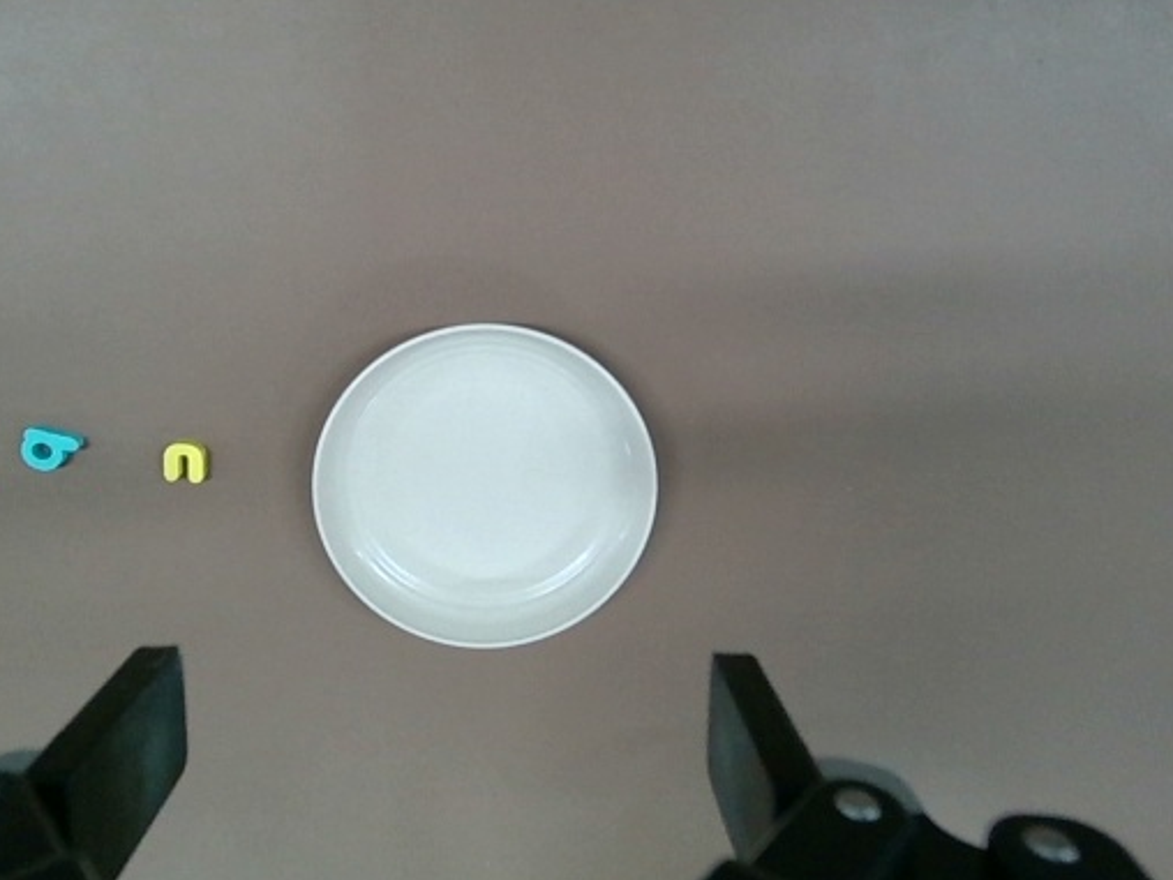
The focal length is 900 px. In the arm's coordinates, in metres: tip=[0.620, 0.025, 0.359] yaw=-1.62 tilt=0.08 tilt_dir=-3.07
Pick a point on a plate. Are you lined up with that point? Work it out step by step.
Plate: at (486, 465)
Where the gripper would land: (482, 337)
Error right in the picture ≈ 0.001 m
Error up in the picture ≈ -0.080 m
Picture right, in the arm's axes = (cos(yaw), sin(yaw)) = (cos(-1.62), sin(-1.62)) = (-0.049, -0.999)
Picture up, in the arm's axes = (-sin(yaw), cos(yaw)) = (0.999, -0.049)
Move = error right × picture right + error up × picture up = 0.001 × (-0.049, -0.999) + (-0.080) × (0.999, -0.049) = (-0.080, 0.003) m
Goal = tip + move = (0.620, 0.025) + (-0.080, 0.003) = (0.540, 0.028) m
Length of the move = √((-0.080)² + 0.003²) = 0.080 m
Lined up (within 0.02 m)? 0.080 ≥ 0.02, so no
